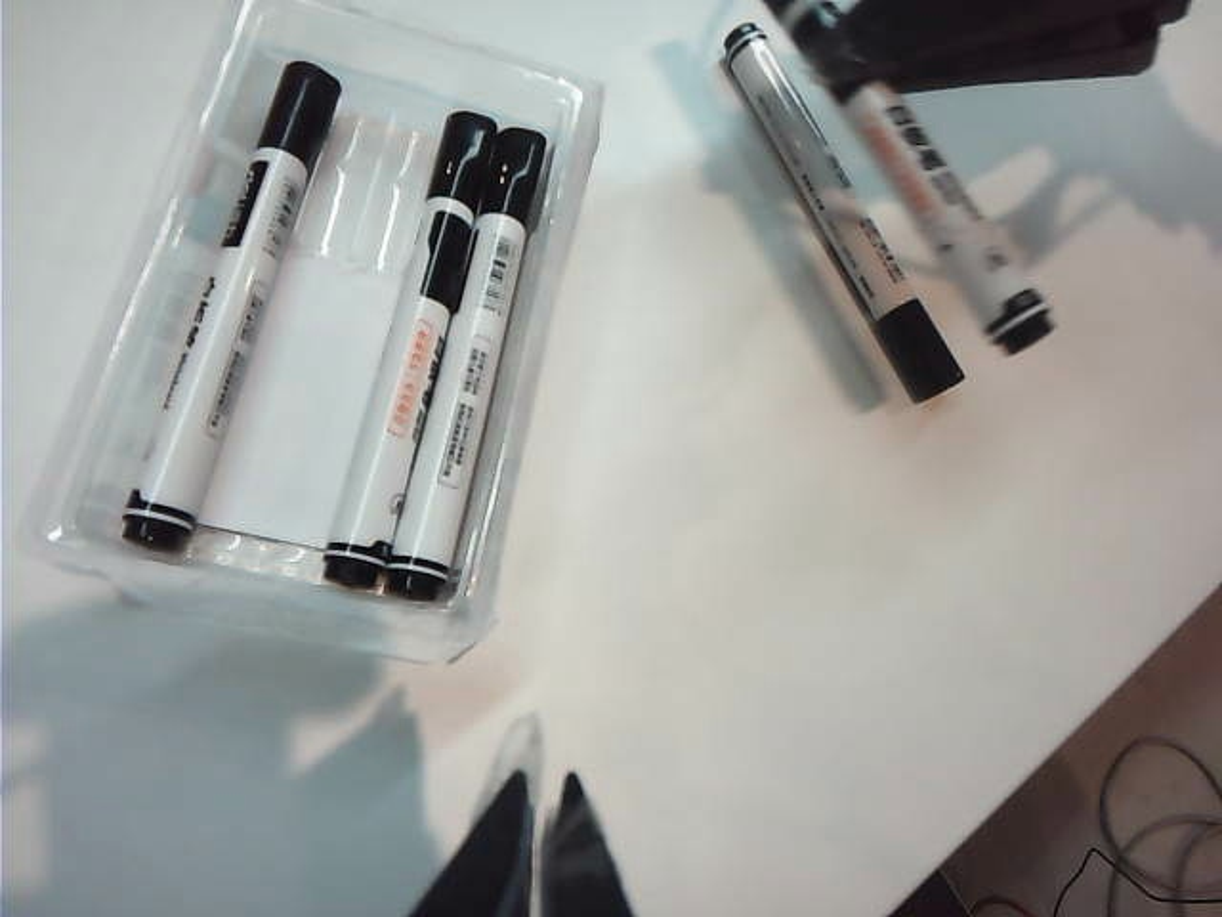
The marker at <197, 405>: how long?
14.3 cm

